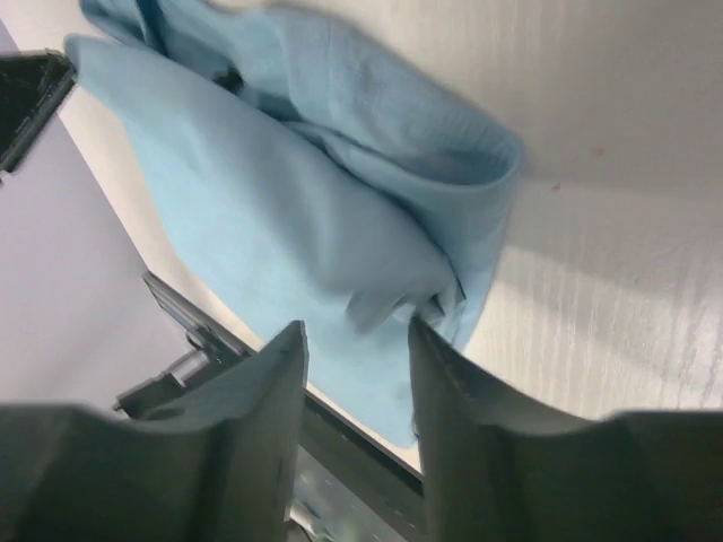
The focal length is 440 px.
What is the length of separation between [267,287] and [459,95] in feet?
0.390

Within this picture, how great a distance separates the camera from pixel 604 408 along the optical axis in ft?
0.540

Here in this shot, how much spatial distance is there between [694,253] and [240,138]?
0.514 ft

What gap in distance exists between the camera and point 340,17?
6.04 inches

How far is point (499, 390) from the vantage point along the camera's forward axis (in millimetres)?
87

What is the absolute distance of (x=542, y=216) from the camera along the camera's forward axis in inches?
5.48

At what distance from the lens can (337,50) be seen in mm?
154

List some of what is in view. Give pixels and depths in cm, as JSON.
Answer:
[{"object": "shirt", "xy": [282, 203], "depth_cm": 17.1}, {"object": "metal rail", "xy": [172, 302], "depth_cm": 72.0}]

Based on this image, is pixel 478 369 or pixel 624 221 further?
pixel 624 221

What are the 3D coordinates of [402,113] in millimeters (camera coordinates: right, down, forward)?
(14, -55, 149)

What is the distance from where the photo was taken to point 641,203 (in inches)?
4.57

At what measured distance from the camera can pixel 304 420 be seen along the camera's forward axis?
1.673 ft

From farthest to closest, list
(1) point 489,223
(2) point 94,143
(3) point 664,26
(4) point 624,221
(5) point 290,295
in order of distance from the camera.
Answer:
(2) point 94,143 → (5) point 290,295 → (1) point 489,223 → (4) point 624,221 → (3) point 664,26

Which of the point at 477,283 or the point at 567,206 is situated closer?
the point at 567,206

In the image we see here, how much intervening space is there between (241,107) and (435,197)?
92mm

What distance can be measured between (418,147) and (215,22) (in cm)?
12.2

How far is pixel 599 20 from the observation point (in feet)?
0.330

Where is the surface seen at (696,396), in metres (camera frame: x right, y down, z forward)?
(0.103, 0.037, 0.135)
